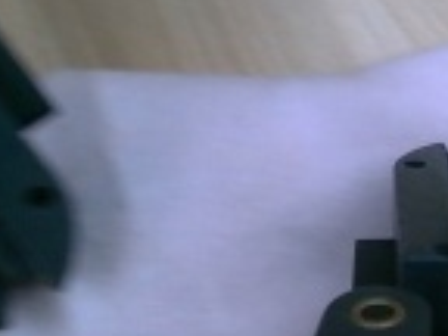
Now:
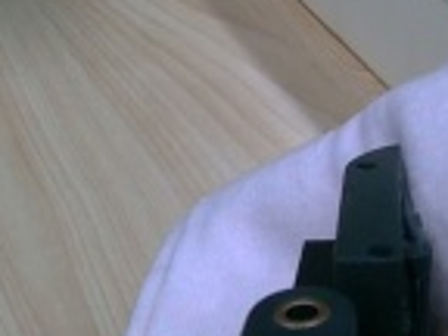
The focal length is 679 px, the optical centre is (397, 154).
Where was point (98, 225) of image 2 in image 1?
out of view
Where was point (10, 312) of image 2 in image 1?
out of view
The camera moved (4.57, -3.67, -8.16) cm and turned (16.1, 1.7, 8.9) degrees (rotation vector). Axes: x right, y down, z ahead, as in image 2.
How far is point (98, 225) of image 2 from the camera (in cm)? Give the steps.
Same point in image 1: out of view, so can't triangulate
Depth by eye ~ 24.8 cm
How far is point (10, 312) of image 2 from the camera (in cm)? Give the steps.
Same point in image 1: out of view, so can't triangulate
Depth by eye ~ 22.1 cm
